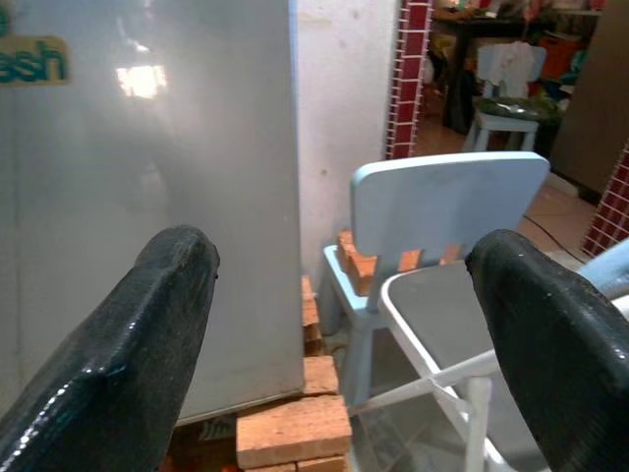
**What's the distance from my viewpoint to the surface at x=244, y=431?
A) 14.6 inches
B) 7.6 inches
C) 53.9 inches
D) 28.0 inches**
D)

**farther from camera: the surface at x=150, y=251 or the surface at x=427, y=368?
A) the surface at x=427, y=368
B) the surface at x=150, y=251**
A)

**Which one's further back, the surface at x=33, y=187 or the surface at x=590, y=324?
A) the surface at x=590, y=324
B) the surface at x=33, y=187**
B)

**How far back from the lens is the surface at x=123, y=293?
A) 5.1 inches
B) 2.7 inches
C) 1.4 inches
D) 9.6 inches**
B)

